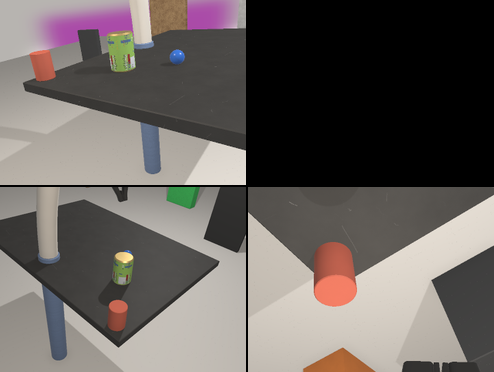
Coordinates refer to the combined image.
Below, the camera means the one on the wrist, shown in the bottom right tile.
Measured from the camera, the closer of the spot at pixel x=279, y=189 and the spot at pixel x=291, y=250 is the spot at pixel x=279, y=189.
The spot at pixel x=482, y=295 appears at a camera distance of 120.7 centimeters.
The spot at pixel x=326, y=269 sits 39.7 centimeters from the camera.
